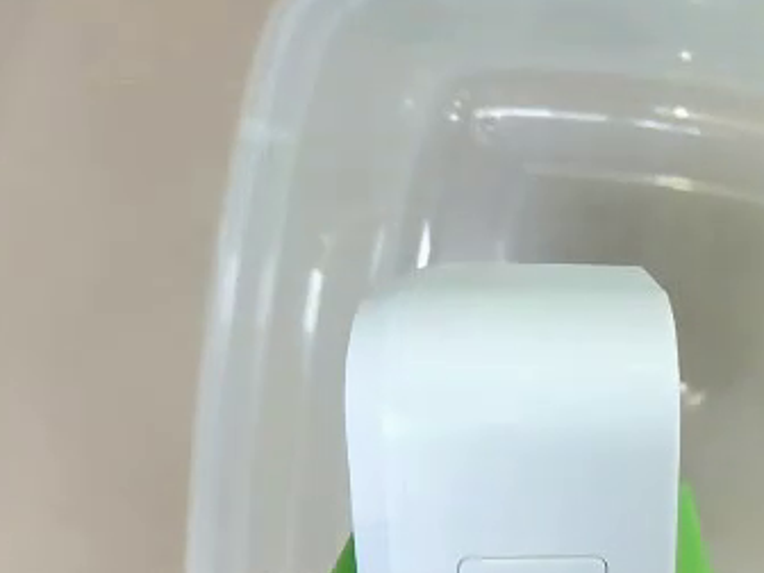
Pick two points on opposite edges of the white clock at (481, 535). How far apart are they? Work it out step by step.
Real size ≈ 4.3 cm
Edge pixels: (355, 535), (676, 535)
Size in pixels = 676 - 355 = 321 px
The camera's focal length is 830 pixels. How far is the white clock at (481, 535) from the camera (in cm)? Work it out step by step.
Distance from the camera = focal length × real size / size in pixels = 830 × 4.3 / 321 = 11.1 cm
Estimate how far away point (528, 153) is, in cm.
25.8
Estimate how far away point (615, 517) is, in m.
0.10
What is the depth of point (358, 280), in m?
0.23
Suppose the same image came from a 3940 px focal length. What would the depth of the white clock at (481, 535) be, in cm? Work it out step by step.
Distance from the camera = focal length × real size / size in pixels = 3940 × 4.3 / 321 = 52.8 cm
